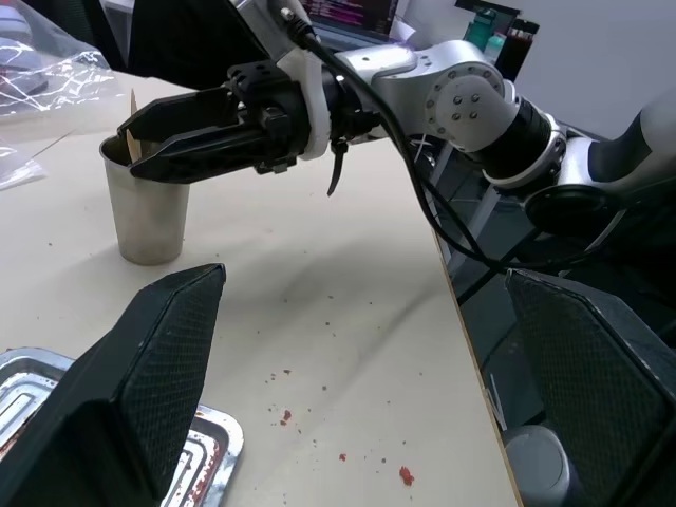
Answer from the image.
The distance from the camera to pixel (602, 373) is 6.7cm.
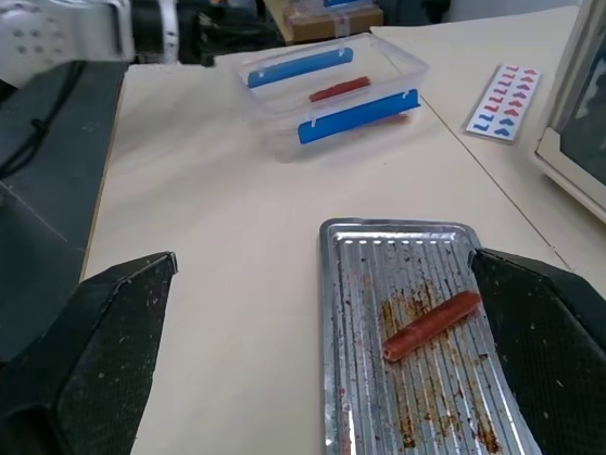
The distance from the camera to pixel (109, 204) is 40.3cm.
